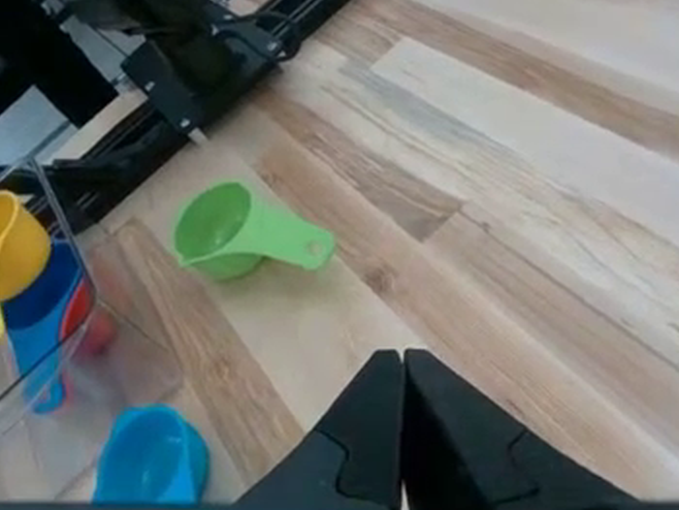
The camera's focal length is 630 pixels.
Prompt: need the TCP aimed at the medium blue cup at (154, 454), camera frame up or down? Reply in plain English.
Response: To point straight at the medium blue cup at (154, 454), the robot's hand shifts in its camera picture down.

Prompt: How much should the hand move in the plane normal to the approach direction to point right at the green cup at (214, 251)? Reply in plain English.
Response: To line the gripper up with the green cup at (214, 251) in its own frame, it should move 108 millimeters to the left and 96 millimeters down.

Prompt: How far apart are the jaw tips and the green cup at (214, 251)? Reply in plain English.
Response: From the fingertips, the distance to the green cup at (214, 251) comes to 380 millimeters.

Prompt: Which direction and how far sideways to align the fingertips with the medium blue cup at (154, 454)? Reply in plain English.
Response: With respect to the gripper tips, the lateral displacement of the medium blue cup at (154, 454) is 130 millimeters to the left.

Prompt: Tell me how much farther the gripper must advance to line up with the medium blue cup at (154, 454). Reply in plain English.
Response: The along-axis distance from the fingertips to the medium blue cup at (154, 454) works out to 232 millimeters.

